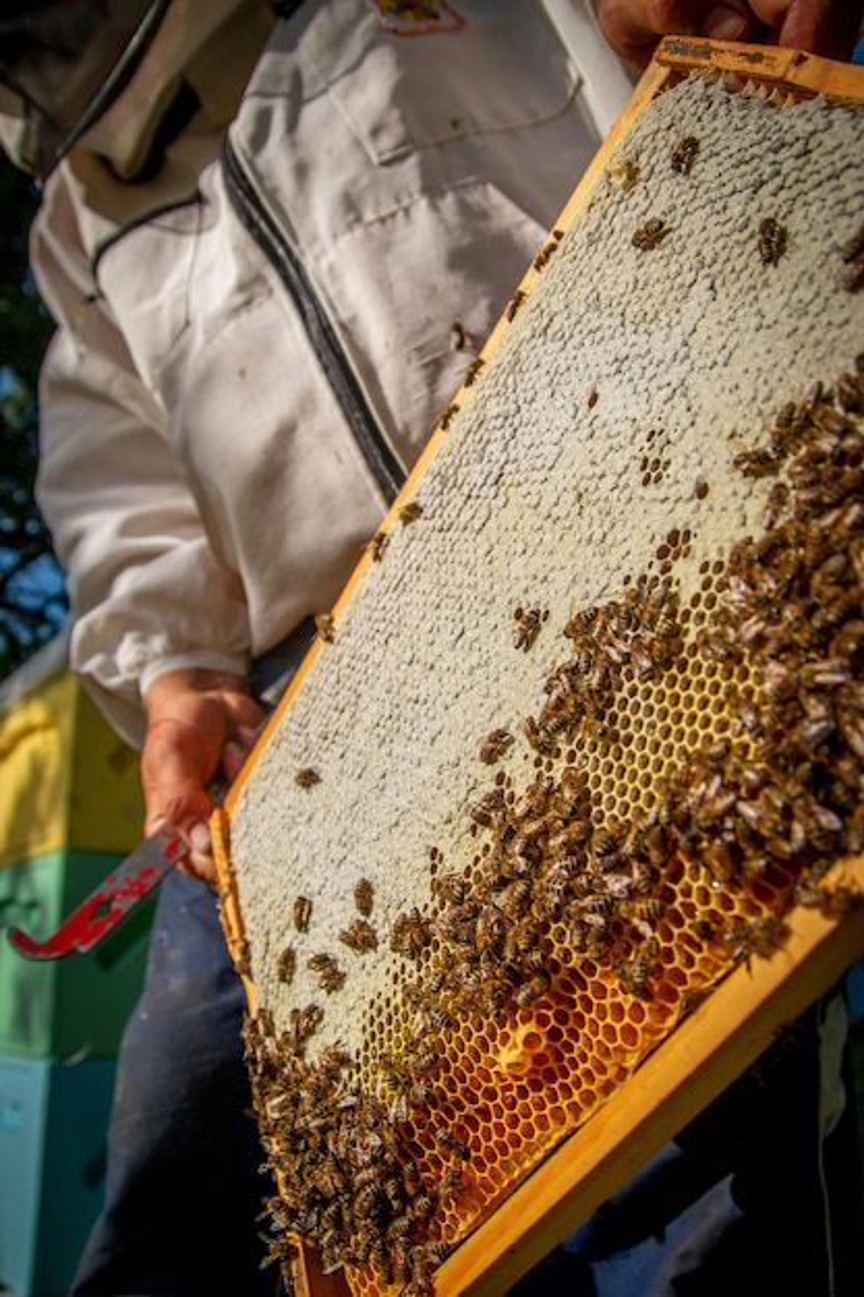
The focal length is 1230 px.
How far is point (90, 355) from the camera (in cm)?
127.9
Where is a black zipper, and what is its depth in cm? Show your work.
Location: (313, 328)
Endpoints: (226, 137), (396, 494)
Span in pixels = sqrt((396 - 226)^2 + (494 - 137)^2) = 395 px
True span: about 33.0 cm
Distance from the camera = focal length * true span / span in pixels = 1230 * 33.0 / 395 = 102.8 cm
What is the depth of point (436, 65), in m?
1.038
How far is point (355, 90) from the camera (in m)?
1.045
